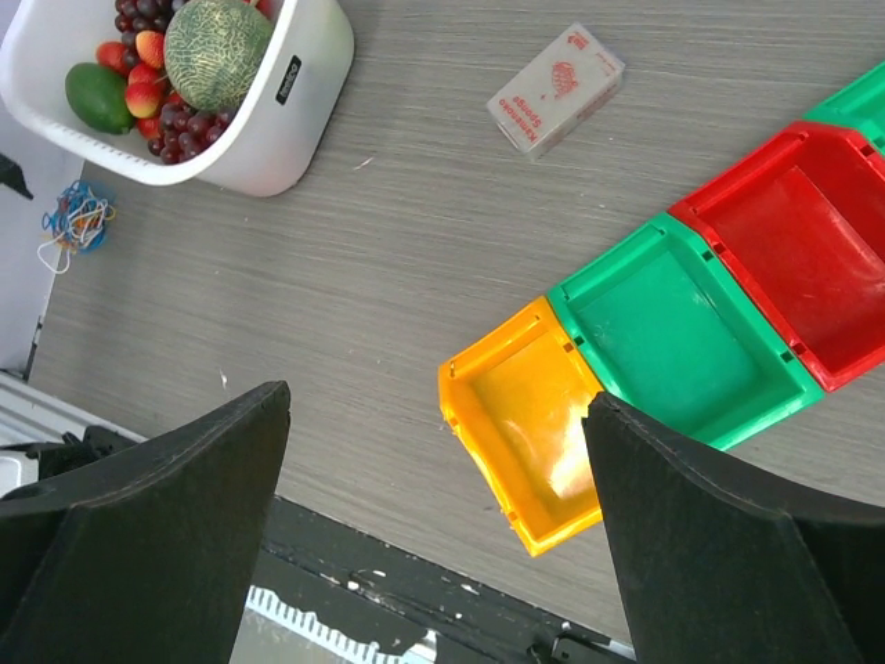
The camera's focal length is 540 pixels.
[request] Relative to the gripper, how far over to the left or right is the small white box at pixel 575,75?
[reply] Right 0.12 m
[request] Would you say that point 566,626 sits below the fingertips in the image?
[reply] Yes
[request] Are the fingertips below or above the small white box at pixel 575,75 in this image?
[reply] Below
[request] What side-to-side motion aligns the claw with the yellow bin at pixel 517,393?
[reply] Right 0.07 m
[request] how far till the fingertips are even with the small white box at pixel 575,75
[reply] 0.41 m
